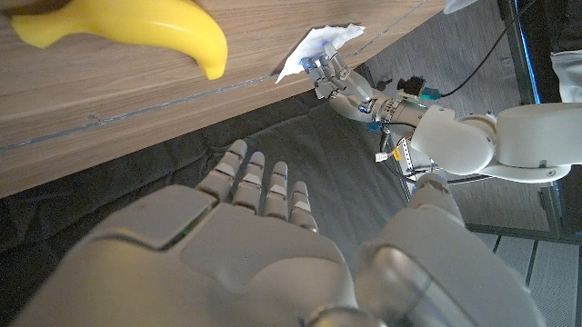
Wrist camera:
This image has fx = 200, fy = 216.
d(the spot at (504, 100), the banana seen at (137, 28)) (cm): 203.3
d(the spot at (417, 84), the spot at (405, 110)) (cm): 4.1
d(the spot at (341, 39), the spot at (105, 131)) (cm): 45.3
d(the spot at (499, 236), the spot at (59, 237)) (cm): 269.4
